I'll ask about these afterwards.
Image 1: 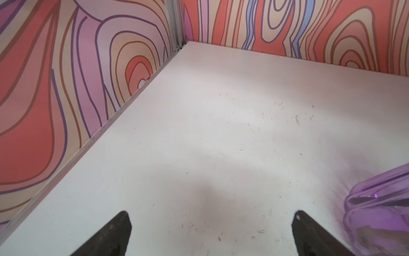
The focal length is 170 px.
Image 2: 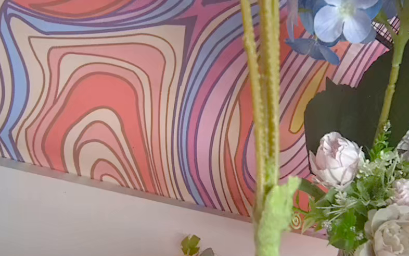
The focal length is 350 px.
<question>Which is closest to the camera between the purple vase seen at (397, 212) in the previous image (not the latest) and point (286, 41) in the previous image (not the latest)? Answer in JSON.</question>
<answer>{"result": "purple vase seen at (397, 212) in the previous image (not the latest)"}</answer>
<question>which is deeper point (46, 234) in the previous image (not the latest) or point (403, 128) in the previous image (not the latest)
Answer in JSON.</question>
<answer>{"result": "point (403, 128) in the previous image (not the latest)"}</answer>
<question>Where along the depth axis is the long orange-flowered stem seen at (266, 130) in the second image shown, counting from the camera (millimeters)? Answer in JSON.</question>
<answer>{"result_mm": 90}</answer>
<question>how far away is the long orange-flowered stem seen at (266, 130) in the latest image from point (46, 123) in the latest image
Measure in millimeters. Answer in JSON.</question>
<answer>{"result_mm": 513}</answer>
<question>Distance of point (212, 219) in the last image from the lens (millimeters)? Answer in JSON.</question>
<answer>{"result_mm": 613}</answer>
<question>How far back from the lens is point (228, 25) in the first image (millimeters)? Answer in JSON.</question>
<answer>{"result_mm": 465}</answer>
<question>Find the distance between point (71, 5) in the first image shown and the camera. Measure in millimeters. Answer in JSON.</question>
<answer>{"result_mm": 262}</answer>
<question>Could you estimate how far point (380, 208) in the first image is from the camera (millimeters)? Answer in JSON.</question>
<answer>{"result_mm": 153}</answer>
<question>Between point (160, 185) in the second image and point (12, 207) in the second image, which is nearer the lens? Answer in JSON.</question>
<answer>{"result": "point (12, 207) in the second image"}</answer>
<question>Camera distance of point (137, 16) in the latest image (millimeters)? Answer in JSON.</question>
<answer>{"result_mm": 506}</answer>
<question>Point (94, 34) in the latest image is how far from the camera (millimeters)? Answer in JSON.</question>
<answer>{"result_mm": 507}</answer>
